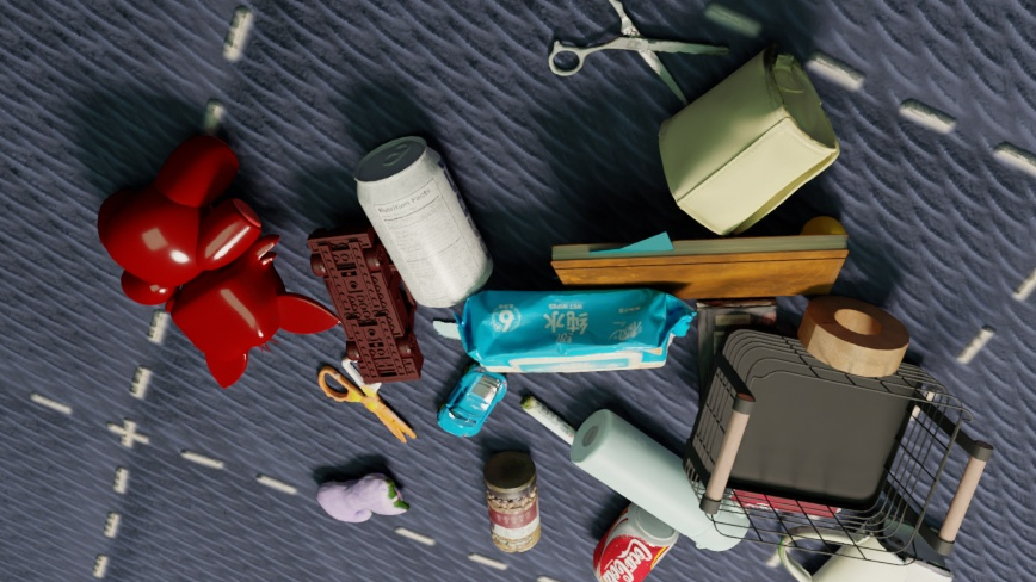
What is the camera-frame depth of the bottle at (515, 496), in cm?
118.1
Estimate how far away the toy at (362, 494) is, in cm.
121.3
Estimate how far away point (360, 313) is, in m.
0.978
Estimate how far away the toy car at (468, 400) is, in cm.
110.8
